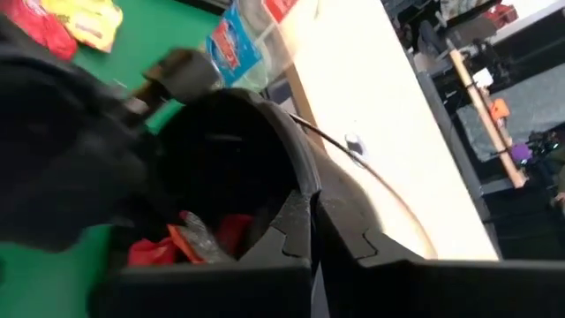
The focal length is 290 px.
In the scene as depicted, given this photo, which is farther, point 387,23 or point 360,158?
point 387,23

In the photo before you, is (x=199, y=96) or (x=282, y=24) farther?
(x=282, y=24)

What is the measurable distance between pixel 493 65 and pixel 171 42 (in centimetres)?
417.0

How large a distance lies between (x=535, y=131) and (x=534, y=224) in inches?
41.94

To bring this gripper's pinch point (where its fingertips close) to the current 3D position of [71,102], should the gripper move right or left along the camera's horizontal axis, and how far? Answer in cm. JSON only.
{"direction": "left", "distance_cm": 10.1}

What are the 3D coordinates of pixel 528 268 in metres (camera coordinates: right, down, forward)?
(0.030, 0.014, 0.035)

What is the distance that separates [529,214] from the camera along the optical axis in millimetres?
2849

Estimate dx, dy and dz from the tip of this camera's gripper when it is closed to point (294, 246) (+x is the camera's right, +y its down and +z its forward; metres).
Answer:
(-0.008, 0.001, -0.044)

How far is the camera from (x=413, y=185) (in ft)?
2.242

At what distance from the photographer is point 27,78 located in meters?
0.113

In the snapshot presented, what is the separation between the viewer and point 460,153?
3472mm

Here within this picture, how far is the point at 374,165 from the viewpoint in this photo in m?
0.583

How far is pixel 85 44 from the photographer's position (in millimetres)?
290

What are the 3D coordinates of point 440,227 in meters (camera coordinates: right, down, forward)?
(0.395, 0.173, 0.708)

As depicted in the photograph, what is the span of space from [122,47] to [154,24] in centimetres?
6.4

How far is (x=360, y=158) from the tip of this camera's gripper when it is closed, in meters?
0.463

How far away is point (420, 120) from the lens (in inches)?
36.10

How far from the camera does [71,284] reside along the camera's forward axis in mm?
217

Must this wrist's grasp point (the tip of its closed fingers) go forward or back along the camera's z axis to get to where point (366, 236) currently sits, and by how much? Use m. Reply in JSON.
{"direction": "back", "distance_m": 0.041}

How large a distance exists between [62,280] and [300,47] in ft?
0.958

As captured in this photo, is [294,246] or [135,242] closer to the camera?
[294,246]

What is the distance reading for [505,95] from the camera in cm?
333.6

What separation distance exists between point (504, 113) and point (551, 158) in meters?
0.684

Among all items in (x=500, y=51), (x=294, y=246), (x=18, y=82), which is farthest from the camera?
(x=500, y=51)

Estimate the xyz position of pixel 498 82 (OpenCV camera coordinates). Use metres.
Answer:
(2.580, -0.892, 3.384)

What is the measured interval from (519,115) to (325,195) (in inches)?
164.43

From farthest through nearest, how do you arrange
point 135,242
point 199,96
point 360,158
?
point 360,158, point 135,242, point 199,96
